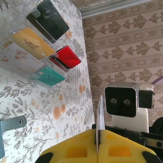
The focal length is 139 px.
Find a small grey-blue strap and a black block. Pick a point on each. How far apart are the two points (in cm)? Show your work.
Small grey-blue strap: pixel (13, 123), depth ~ 25.5 cm
Black block: pixel (52, 18), depth ~ 27.7 cm
Difference across the image ~ 21.6 cm
Depth difference = 27.7 - 25.5 = 2.2 cm
Total distance = sqrt(difference across the image**2 + depth difference**2) = sqrt(21.6**2 + 2.2**2) = 21.7 cm
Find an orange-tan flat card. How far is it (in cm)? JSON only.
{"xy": [33, 43], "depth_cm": 27.5}
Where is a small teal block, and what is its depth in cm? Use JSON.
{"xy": [47, 77], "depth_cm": 35.4}
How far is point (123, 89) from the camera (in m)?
0.168
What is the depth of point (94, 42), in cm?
80.2
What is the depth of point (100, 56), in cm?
79.5
